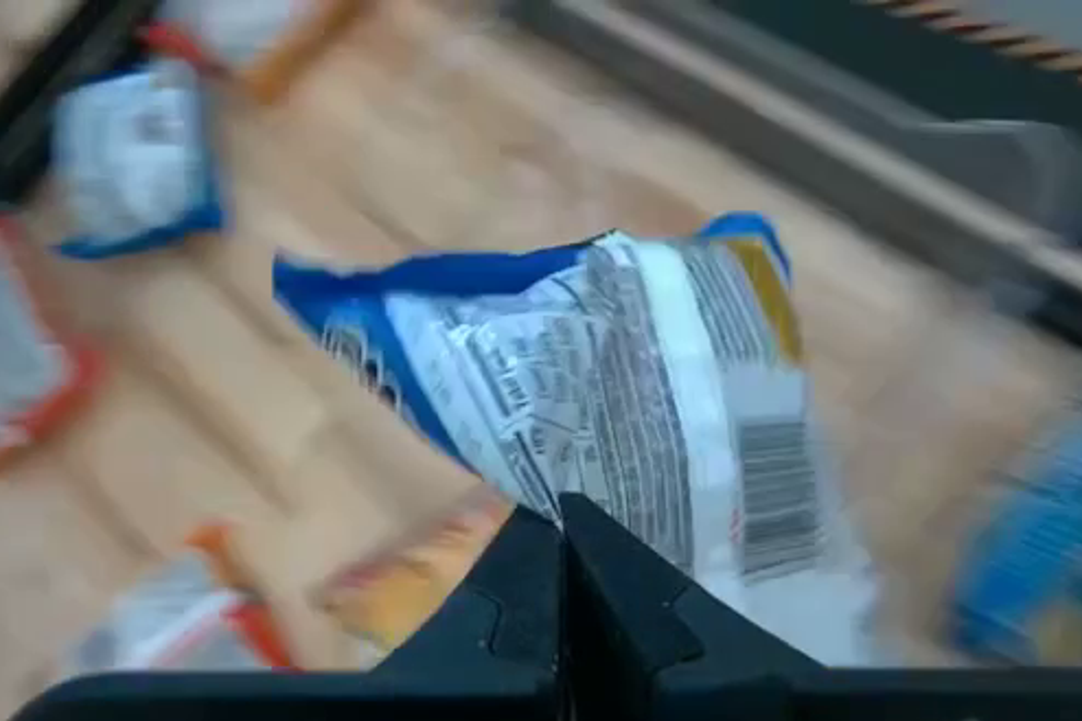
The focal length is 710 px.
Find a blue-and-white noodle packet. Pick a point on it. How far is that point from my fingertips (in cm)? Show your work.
Where the fingertips would meet: at (561, 521), depth ≈ 10.9 cm
Blue-and-white noodle packet: at (132, 145), depth ≈ 45.2 cm
Forward = object depth − fingertip depth = 45.2 − 10.9 = 34.3 cm
Right of the fingertips ≈ -24.2 cm
Down from the fingertips ≈ -18.2 cm
Distance = √(forward² + right² + down²) = √(34.3² + (-24.2)² + (-18.2)²) = 45.8 cm
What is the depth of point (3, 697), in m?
0.42
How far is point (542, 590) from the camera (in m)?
0.07
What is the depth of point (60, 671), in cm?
41.9
